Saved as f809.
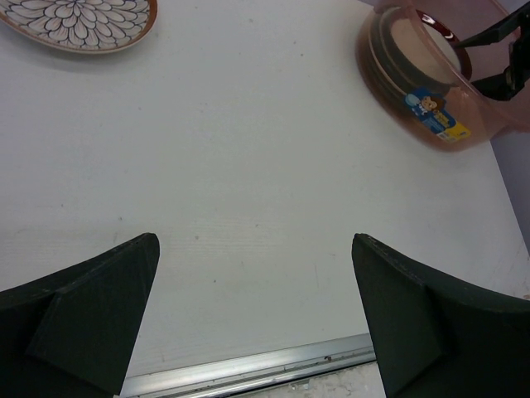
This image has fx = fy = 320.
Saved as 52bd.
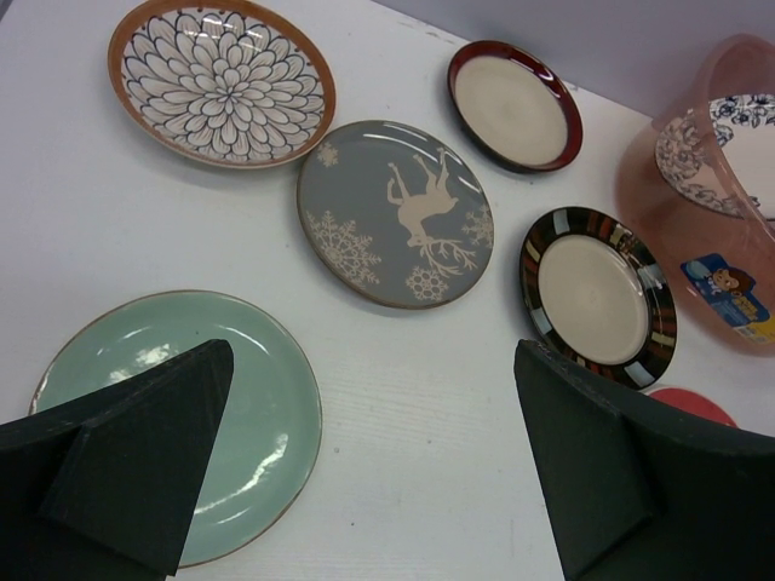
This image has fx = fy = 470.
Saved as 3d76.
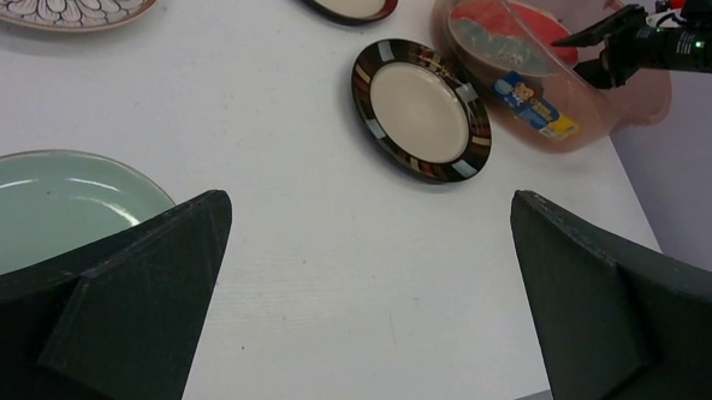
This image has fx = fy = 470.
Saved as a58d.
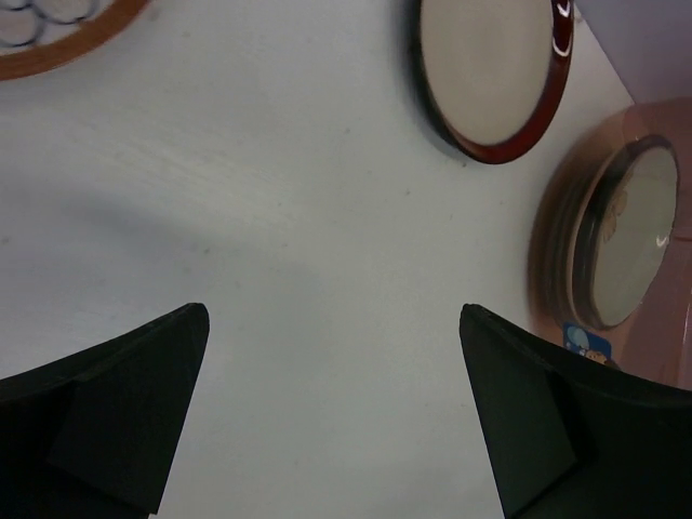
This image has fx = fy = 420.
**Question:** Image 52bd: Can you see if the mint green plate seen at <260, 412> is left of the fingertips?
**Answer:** yes

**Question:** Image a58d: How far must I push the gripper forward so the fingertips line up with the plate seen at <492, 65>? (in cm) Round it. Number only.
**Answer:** 29

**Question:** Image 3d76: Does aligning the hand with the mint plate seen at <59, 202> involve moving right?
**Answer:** no

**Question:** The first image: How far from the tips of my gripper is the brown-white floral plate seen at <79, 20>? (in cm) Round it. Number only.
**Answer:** 44

